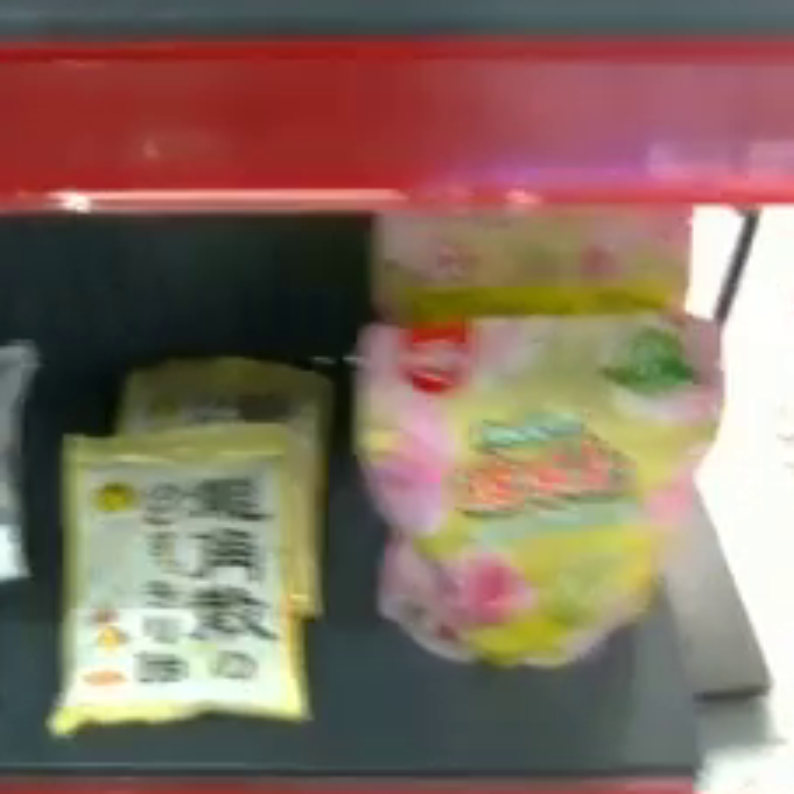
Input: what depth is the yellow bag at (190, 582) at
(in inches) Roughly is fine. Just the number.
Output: 25
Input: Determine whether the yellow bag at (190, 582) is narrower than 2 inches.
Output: No.
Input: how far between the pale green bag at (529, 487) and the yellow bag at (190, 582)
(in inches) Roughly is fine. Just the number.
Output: 8
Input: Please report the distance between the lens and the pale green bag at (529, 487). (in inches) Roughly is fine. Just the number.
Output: 21
